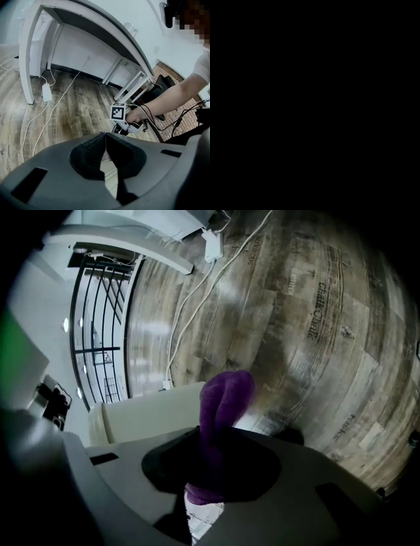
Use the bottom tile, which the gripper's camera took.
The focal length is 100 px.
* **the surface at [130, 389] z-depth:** 1.616 m
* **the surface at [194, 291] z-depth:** 0.385 m
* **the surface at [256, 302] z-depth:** 0.254 m
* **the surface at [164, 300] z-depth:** 0.536 m
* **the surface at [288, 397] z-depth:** 0.253 m
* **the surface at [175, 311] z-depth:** 0.481 m
